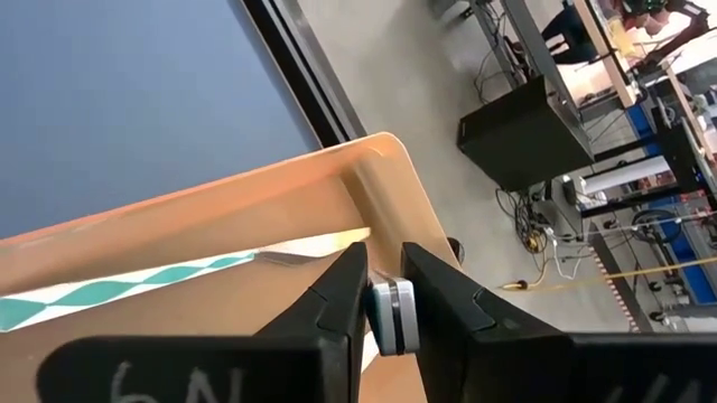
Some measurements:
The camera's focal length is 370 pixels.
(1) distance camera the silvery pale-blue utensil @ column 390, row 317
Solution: 7.9 cm
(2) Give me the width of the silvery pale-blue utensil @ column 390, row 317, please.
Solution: 1.0 cm
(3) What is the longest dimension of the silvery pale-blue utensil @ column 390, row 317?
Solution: 1.6 cm
